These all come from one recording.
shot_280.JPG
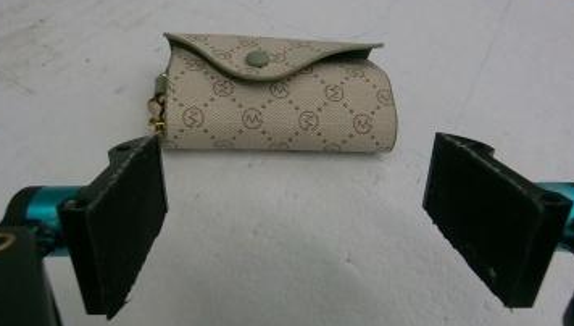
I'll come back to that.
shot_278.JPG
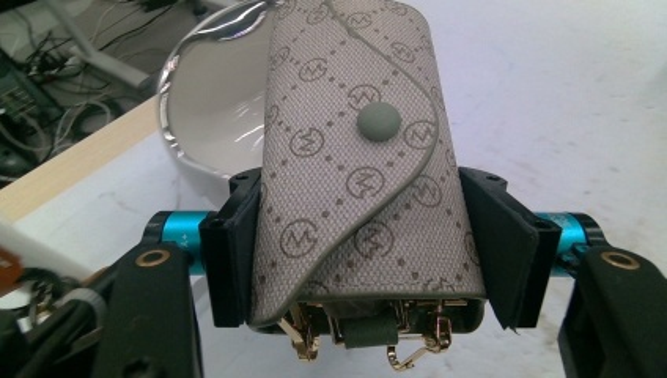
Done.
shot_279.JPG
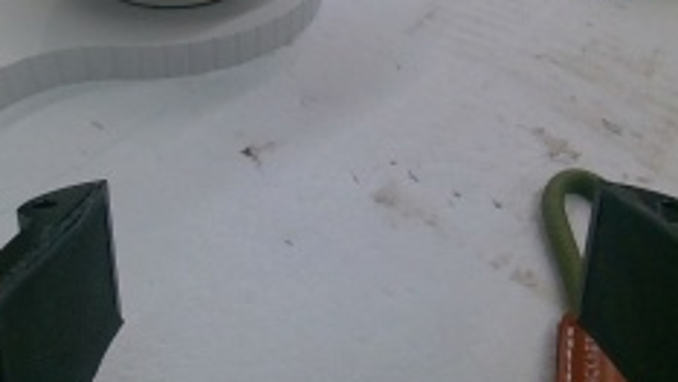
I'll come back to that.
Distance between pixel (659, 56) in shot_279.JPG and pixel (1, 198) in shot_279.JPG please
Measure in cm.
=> around 28.9cm
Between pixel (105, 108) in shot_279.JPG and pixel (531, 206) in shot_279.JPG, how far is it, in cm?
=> around 15.8cm
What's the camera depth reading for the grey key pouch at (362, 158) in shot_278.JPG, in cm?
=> around 7.3cm
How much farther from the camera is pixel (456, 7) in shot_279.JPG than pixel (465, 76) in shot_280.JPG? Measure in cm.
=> 10.3cm
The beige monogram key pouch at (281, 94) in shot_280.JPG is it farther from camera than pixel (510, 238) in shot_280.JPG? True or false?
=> true
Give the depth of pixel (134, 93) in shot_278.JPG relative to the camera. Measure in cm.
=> around 134.2cm
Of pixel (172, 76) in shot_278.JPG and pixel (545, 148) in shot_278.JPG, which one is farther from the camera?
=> pixel (545, 148) in shot_278.JPG
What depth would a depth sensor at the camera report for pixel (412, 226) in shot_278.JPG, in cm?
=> around 7.1cm
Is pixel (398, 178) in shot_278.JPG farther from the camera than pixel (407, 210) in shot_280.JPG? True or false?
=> false
